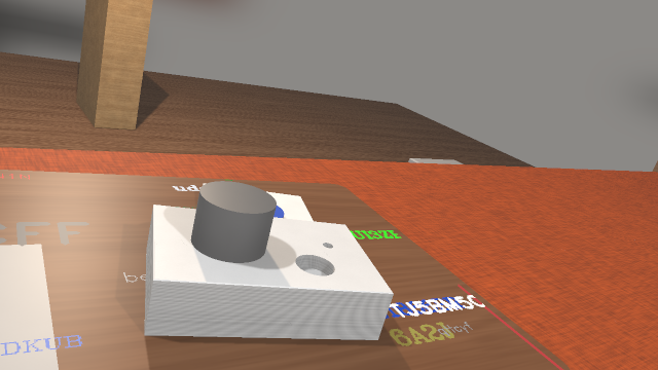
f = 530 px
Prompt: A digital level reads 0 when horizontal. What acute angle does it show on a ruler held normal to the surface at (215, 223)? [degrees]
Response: 0 degrees

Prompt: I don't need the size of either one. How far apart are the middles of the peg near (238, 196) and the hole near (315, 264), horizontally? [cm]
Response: 5 cm

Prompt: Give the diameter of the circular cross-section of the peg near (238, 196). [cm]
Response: 4 cm

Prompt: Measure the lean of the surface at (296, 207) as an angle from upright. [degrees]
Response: 90 degrees

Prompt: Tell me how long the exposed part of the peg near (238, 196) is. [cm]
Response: 3 cm

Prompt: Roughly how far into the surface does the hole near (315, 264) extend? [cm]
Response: 1 cm

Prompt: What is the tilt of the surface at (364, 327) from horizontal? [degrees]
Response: 90 degrees

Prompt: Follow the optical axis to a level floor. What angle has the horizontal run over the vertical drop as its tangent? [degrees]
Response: 71 degrees

